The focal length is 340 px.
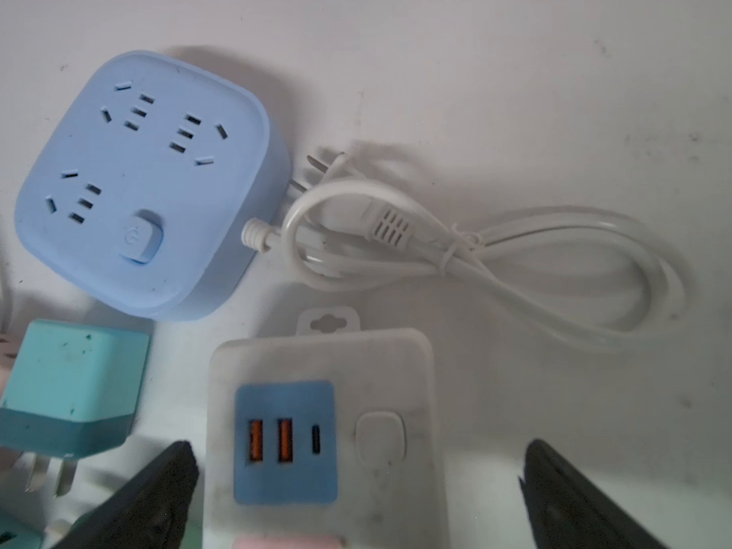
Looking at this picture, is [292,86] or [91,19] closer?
[292,86]

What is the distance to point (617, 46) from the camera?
0.153m

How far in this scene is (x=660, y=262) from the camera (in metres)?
0.134

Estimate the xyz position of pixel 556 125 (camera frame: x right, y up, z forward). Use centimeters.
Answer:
(8.5, 6.2, 15.0)

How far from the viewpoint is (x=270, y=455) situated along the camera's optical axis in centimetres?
11.8

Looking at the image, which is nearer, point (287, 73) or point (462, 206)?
point (462, 206)

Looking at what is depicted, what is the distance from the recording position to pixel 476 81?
0.517 feet

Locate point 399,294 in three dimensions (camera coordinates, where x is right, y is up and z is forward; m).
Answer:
(0.014, -0.008, 0.144)

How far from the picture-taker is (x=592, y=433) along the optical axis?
0.419 feet

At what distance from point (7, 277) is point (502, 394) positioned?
0.793 ft

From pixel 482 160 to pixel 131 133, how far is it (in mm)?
151

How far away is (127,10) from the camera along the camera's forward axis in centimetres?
19.0

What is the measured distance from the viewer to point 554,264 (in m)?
0.139

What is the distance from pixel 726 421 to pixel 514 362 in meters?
0.073

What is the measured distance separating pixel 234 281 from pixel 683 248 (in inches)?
7.26

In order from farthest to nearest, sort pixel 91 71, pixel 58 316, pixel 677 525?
pixel 91 71
pixel 58 316
pixel 677 525

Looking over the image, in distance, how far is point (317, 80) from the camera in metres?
0.167

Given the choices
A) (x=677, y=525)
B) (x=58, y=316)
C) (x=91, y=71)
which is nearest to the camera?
(x=677, y=525)

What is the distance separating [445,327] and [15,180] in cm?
23.7

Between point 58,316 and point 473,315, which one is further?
point 58,316

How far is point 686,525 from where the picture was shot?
0.393 feet

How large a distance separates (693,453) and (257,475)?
154 millimetres

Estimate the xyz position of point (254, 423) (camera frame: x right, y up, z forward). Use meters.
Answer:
(-0.040, -0.049, 0.120)
